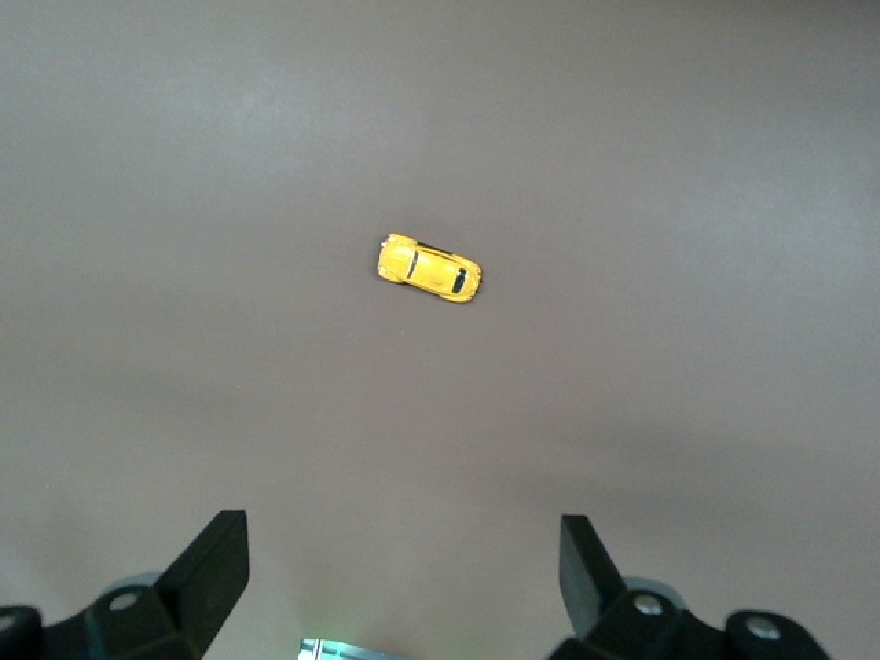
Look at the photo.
> What lateral offset do the fingertips have to make up to be aligned with the yellow beetle car?
right: 0.9 cm
> How far forward is the yellow beetle car, measured from the fingertips along where the gripper points?
38.6 cm
> Work out whether, in its camera frame, the gripper shifts up or down to point straight at the yellow beetle car.
up
